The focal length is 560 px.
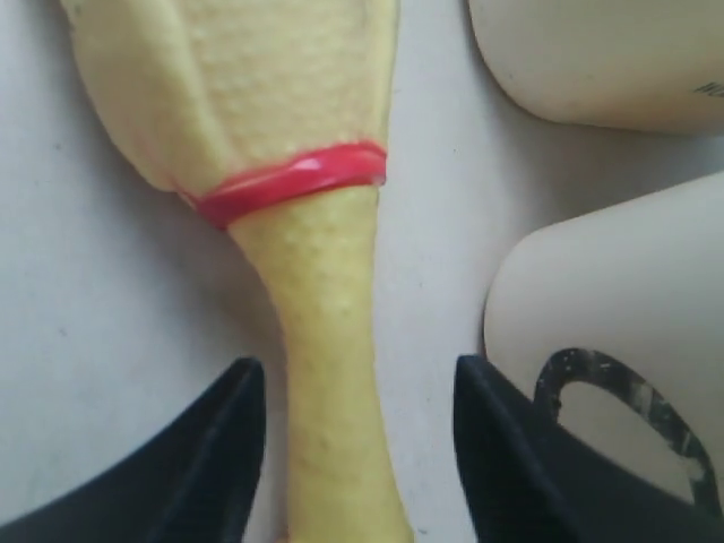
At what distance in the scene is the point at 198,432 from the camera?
8.6 cm

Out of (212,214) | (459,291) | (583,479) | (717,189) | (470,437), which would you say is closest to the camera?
(583,479)

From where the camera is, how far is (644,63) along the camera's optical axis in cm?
19.1

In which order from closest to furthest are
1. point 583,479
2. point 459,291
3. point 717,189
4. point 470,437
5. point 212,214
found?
1. point 583,479
2. point 470,437
3. point 212,214
4. point 717,189
5. point 459,291

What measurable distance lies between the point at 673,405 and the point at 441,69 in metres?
0.149

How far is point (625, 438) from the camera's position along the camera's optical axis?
15.8cm

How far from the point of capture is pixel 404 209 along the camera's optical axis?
206 mm

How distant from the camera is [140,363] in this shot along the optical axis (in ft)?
0.488

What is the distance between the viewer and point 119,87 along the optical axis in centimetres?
12.1

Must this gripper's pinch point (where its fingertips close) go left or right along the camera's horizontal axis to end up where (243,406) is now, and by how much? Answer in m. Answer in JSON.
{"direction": "left", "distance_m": 0.020}

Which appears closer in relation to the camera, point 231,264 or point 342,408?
point 342,408

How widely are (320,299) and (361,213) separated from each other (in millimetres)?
23

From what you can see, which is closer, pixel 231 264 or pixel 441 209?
pixel 231 264

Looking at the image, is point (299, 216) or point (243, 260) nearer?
point (299, 216)

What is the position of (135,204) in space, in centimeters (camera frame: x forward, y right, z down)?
(15.5, -6.2, -1.2)

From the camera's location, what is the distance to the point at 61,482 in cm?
13.5

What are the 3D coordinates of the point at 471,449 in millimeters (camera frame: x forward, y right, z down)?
(106, 21, 38)

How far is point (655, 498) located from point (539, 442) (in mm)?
17

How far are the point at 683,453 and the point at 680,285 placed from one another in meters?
0.043

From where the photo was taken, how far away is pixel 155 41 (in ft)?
0.377

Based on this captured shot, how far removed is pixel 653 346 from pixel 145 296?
136mm

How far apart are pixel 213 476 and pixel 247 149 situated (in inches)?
2.63

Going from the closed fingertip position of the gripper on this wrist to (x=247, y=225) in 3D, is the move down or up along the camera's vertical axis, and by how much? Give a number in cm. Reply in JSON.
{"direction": "up", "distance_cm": 3.7}

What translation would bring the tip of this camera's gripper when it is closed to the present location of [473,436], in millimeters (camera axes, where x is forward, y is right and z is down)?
(-15, 22, 3)

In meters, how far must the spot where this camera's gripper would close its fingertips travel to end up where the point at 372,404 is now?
0.017

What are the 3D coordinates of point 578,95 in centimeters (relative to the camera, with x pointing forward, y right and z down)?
(22.0, 8.5, -6.0)

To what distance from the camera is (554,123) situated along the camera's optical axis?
25.9 centimetres
